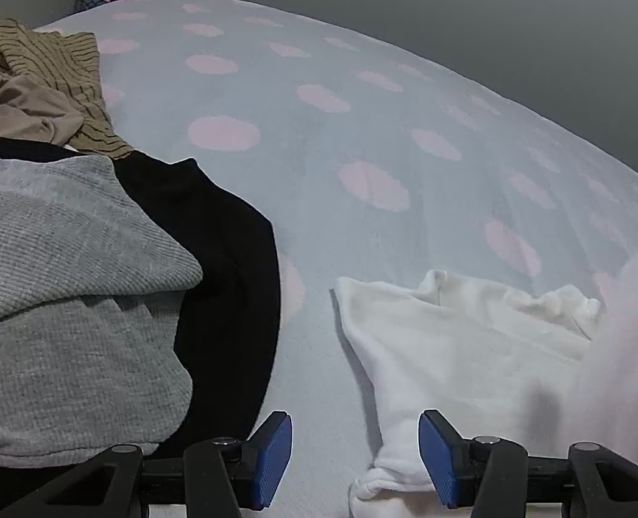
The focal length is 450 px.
How much further from the lens than point (237, 391) is point (426, 350), in cm? Answer: 6.7
